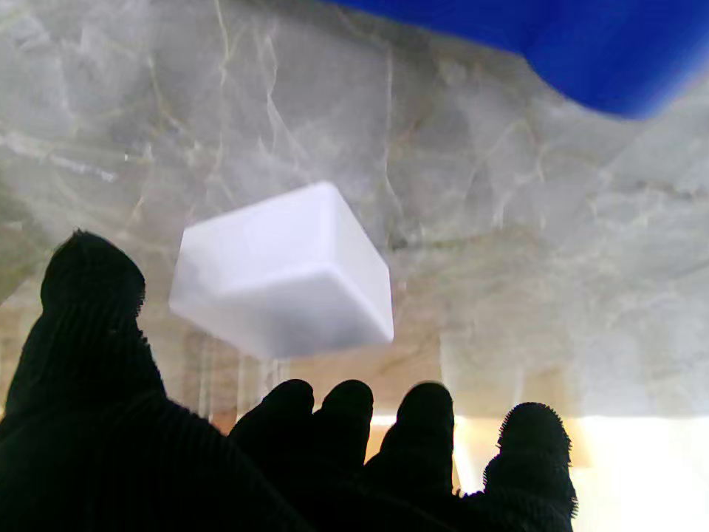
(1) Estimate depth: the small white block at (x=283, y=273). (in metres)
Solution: 0.109
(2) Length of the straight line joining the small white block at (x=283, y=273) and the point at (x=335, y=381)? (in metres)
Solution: 0.197
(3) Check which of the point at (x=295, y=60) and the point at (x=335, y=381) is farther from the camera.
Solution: point at (x=335, y=381)
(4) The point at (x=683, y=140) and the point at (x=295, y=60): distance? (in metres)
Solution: 0.102
